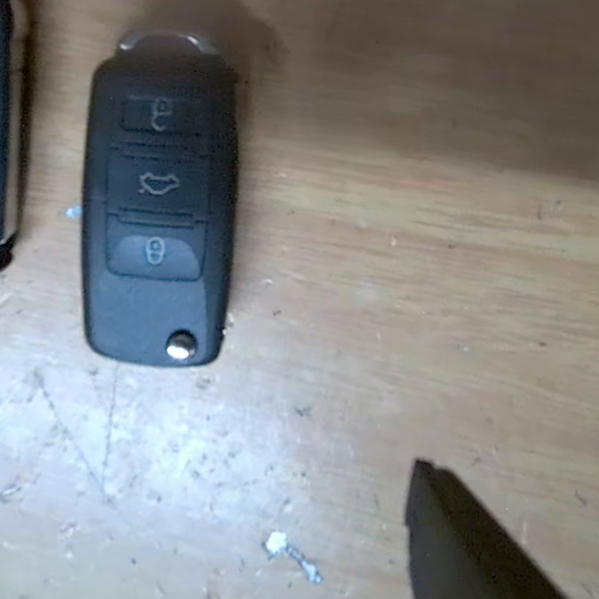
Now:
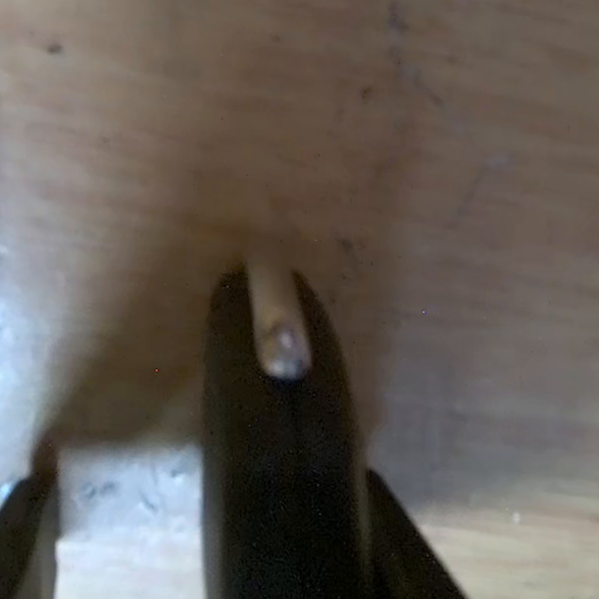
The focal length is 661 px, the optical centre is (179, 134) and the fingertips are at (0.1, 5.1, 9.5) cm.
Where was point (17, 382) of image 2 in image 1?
[77, 135]
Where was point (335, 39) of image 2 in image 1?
out of view
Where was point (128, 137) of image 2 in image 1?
out of view
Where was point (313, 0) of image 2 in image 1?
out of view
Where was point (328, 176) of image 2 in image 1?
[252, 3]
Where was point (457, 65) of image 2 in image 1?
out of view
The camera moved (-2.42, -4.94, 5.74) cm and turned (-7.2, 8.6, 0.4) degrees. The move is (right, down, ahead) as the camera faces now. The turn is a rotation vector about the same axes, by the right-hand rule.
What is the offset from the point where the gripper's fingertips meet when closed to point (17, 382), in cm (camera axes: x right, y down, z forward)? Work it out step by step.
Match in image 1: (77, 135)
Lens distortion: small
With the camera's turn undone = (77, 135) rotated by (7.2, -8.6, -0.4) degrees = (-29, 51)
Disparity in y = 51 - 382 = -331 px
Pixels from centre = 51 - 134 = -83 px
Depth = (focal length * move down - pixels from centre * move ahead) / disparity = (661 * (-4.94) - (-83) * 5.74) / (-331) = (-3265.34 - (-476.42)) / (-331) = -2788.92 / (-331) = 8.4 cm
Right of the camera ~ -2.1 cm
Down from the camera ~ 3.0 cm
From the fingertips = (right, down, depth) - fingertips = (-2.1, 3.0, 8.4) - (0.1, 5.1, 9.5) = (-2.2, -2.1, -1.1) cm
Would the fingertips close on that exact spot? no
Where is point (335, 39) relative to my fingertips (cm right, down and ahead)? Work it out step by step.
Match in image 1: out of view, so can't triangulate
Depth by eye ~ 7.8 cm
Right of the camera = (x - centre x) * depth / focal length = (335 - 179) * 7.8 / 661 = 1.8 cm
Down from the camera = (y - centre y) * depth / focal length = (39 - 134) * 7.8 / 661 = -1.1 cm
From the fingertips = (right, down, depth) - fingertips = (1.8, -1.1, 7.8) - (0.1, 5.1, 9.5) = (1.7, -6.2, -1.7) cm
Would the fingertips close on that exact spot? no
